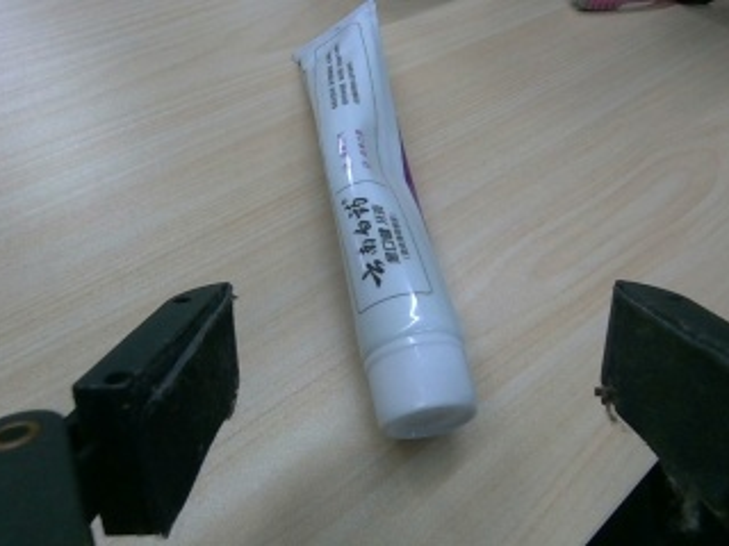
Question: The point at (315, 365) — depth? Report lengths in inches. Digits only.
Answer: 6.0

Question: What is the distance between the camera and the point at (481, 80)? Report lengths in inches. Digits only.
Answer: 9.8

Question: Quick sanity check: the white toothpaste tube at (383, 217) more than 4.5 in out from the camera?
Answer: Yep.

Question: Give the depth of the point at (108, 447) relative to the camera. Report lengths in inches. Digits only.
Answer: 2.5

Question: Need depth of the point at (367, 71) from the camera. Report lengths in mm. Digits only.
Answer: 202

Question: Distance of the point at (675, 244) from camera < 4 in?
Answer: Nope.

